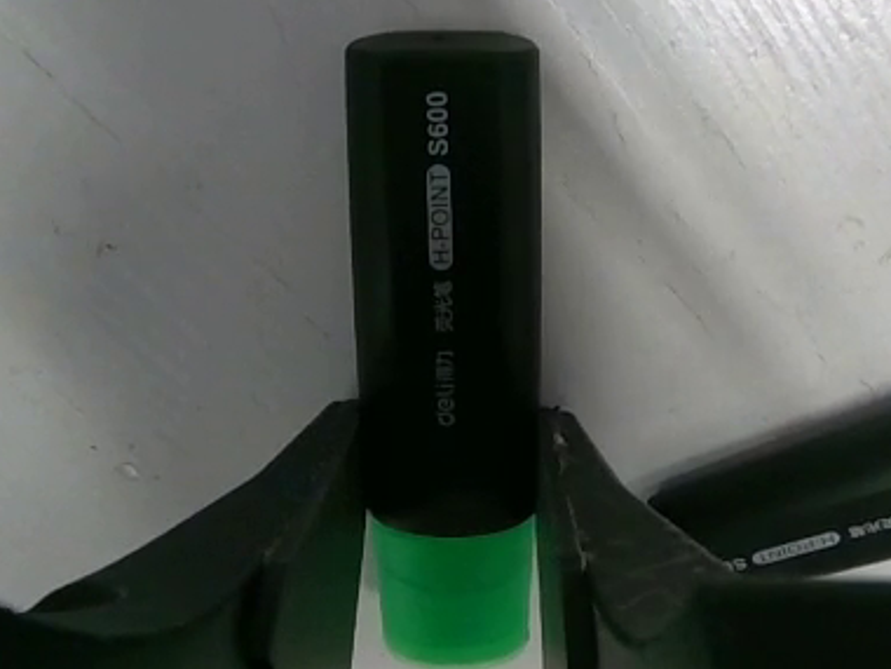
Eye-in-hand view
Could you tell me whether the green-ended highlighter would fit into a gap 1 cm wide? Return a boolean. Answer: False
